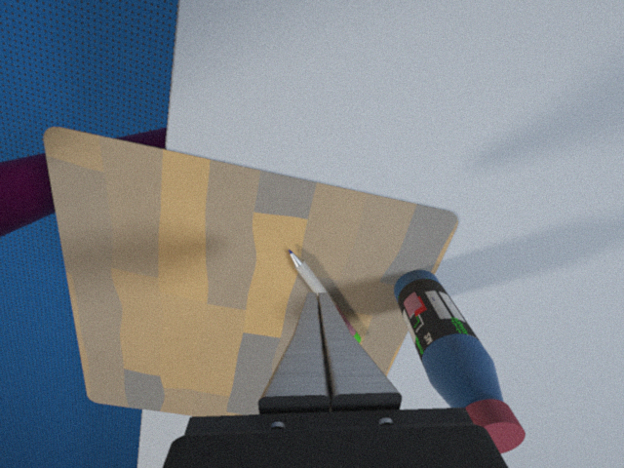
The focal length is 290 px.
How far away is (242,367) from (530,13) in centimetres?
40.0

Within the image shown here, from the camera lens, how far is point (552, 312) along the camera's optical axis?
29.9 centimetres

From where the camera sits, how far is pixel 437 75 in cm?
20.8

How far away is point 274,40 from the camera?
0.199 meters

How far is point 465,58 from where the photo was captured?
0.666 ft

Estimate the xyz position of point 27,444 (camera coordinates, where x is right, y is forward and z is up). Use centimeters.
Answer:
(-181.8, 185.5, -134.4)

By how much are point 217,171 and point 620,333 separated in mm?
444

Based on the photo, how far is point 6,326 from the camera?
1.433 metres

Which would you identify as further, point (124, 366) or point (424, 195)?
point (124, 366)

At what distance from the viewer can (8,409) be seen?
1.706 metres

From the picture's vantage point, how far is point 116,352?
32.4cm

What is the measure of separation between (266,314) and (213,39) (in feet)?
0.786

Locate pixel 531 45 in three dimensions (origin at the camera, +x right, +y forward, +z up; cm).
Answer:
(15.1, 20.0, 13.0)

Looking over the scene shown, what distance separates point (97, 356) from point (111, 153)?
0.781 ft

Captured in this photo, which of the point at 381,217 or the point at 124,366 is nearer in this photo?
the point at 381,217

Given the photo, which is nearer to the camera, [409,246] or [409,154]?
[409,154]

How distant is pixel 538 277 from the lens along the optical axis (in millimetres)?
281
